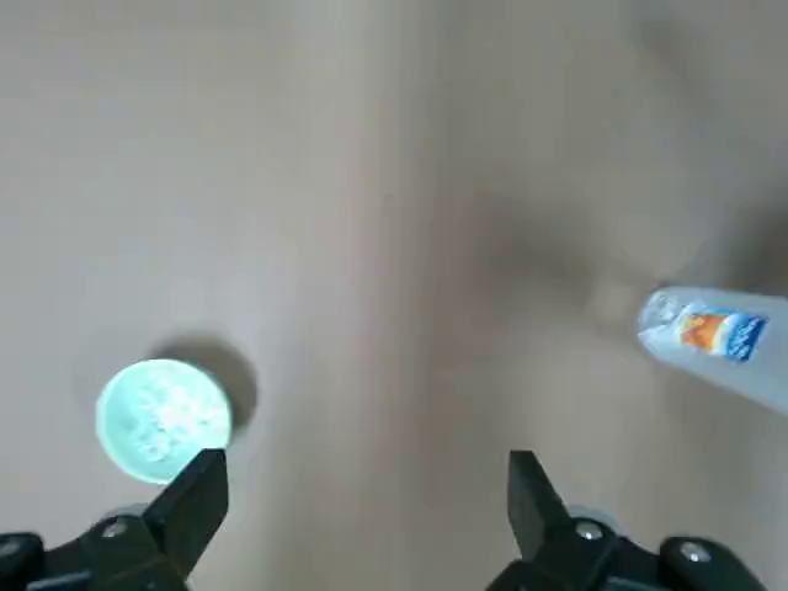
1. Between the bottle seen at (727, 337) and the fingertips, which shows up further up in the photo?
The bottle seen at (727, 337).
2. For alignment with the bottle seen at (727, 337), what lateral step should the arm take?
Right 29.5 centimeters.
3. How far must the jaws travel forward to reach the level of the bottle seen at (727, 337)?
26.7 centimeters.
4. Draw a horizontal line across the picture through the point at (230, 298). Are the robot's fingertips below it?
Yes.
